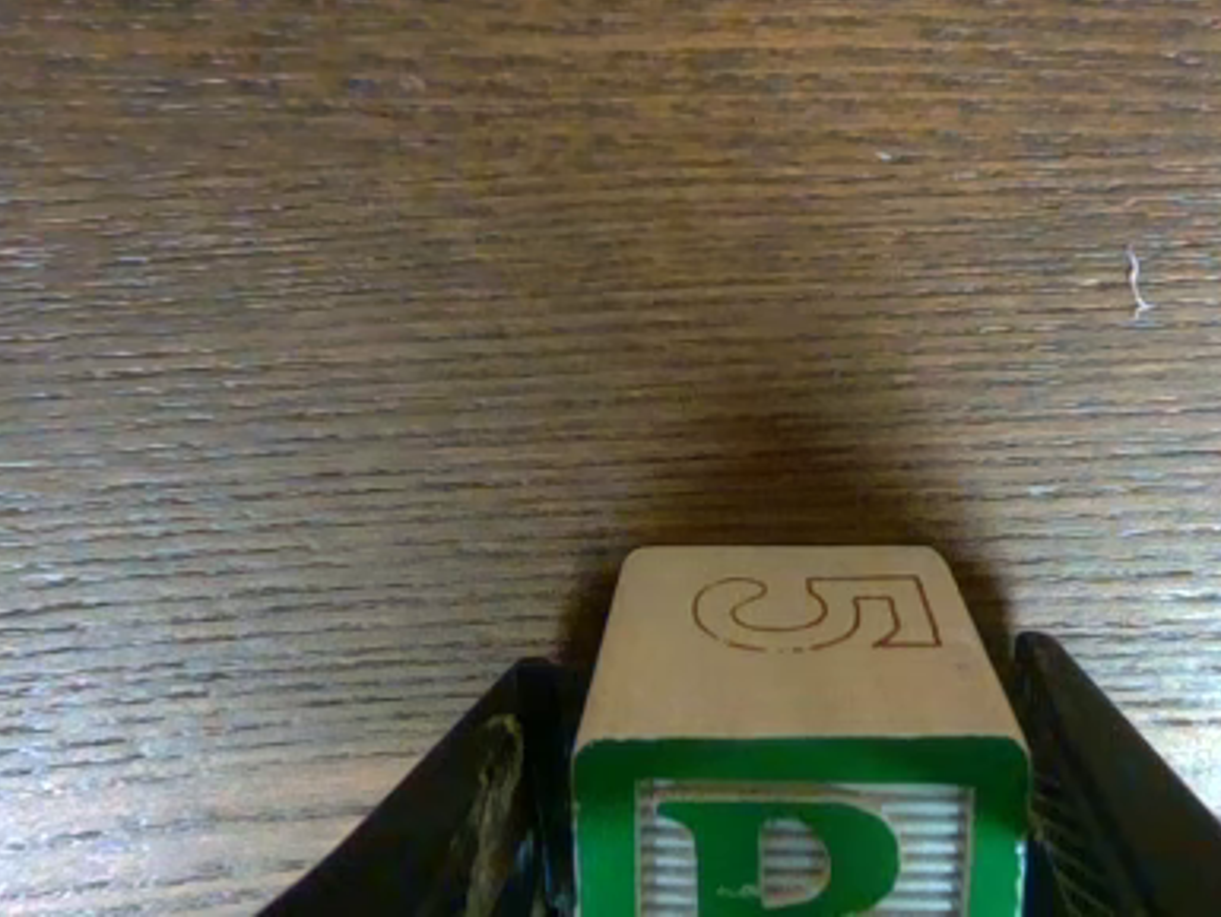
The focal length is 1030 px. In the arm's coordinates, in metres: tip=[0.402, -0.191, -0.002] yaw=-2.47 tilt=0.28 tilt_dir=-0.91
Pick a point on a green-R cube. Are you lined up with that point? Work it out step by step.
Green-R cube: pixel (797, 633)
Where the gripper would land: (747, 712)
Gap right in the image ≈ 0.005 m
Gap up in the image ≈ 0.013 m
Image right, in the arm's axes = (cos(yaw), sin(yaw)) = (cos(-2.47), sin(-2.47)) = (-0.783, -0.622)
Image up, in the arm's axes = (-sin(yaw), cos(yaw)) = (0.622, -0.783)
Move = gap right · image right + gap up · image up = 0.005 · (-0.783, -0.622) + 0.013 · (0.622, -0.783) = (0.004, -0.013) m
Target = tip + move = (0.402, -0.191) + (0.004, -0.013) = (0.406, -0.204) m
Distance to move = √(0.004² + (-0.013)²) = 0.014 m
Lined up (within 0.02 m)? 0.014 < 0.02, so yes
